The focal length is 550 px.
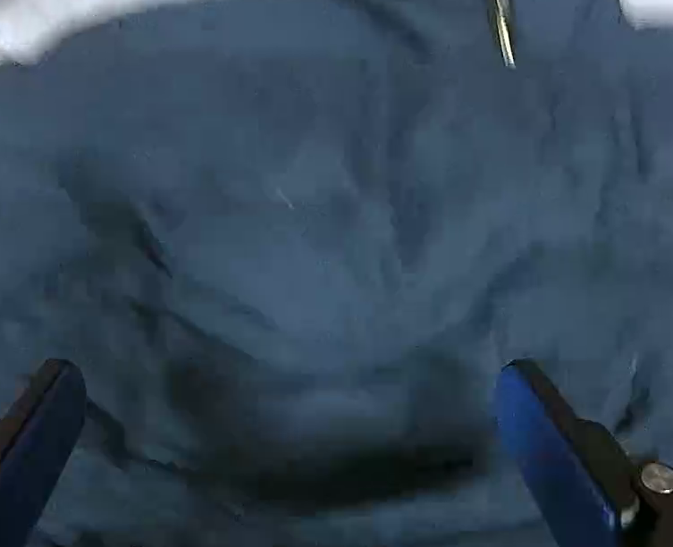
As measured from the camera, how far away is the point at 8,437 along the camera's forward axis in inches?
2.93

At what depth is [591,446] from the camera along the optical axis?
0.081m

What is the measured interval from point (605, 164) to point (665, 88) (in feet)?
0.240

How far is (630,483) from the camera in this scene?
0.072m

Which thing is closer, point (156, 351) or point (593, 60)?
point (156, 351)

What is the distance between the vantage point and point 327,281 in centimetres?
17.7

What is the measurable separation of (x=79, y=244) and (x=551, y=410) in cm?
14.4

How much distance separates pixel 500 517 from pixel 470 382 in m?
0.044

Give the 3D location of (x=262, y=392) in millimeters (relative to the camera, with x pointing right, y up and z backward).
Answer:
(-21, -35, -157)

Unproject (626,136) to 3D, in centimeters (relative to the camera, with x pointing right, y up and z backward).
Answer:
(13.1, 5.7, -21.6)

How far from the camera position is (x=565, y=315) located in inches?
7.00

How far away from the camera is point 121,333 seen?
0.508ft

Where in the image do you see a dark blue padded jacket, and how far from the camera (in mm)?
(376, 227), 189 mm

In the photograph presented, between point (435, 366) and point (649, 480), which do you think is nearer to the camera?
point (649, 480)

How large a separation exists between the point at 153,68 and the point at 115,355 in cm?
12.3

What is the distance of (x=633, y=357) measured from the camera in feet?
0.566

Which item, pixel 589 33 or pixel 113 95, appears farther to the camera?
pixel 589 33

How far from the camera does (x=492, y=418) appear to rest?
0.162m
